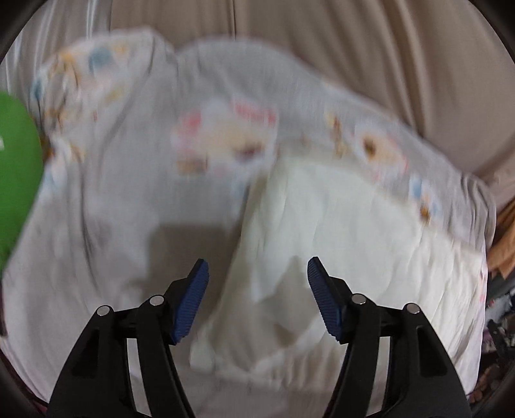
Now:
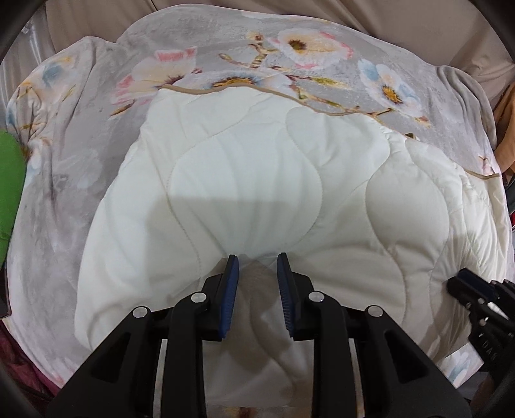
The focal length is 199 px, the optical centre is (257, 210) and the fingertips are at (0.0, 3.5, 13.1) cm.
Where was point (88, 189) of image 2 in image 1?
[149, 269]
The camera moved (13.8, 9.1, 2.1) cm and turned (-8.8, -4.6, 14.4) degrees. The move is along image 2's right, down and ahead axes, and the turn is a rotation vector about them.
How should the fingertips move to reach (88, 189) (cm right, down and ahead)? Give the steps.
Same point in image 1: (149, 269)
Lens distortion: too large to triangulate
Estimated depth ≈ 19.3 cm
Right of the camera ≈ -22.6 cm
Down from the camera ≈ -2.7 cm
From the fingertips = (right, down, depth) − fingertips = (-22.6, -2.7, 19.3) − (0.0, 3.5, 13.1) = (-22.6, -6.2, 6.2) cm
Between the fingers? no
